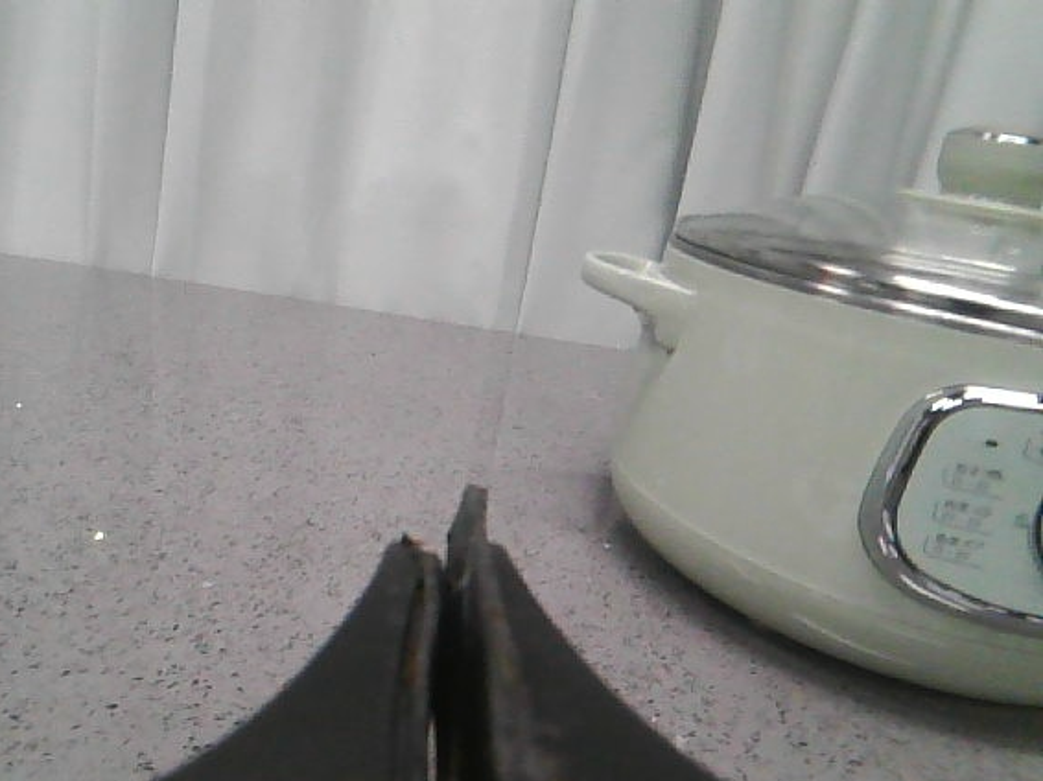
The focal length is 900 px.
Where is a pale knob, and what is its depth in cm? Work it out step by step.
Pixel: (992, 164)
Endpoints: (987, 198), (997, 132)
Size in the image = √((997 - 987)² + (198 - 132)²) = 67 px
Real size ≈ 2.5 cm
Depth = focal length × real size / size in the image = 900 × 2.5 / 67 = 33.6 cm
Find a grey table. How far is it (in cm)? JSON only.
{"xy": [142, 479], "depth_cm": 39.9}
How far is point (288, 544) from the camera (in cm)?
36.1
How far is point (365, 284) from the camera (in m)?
0.78
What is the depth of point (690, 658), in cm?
32.5
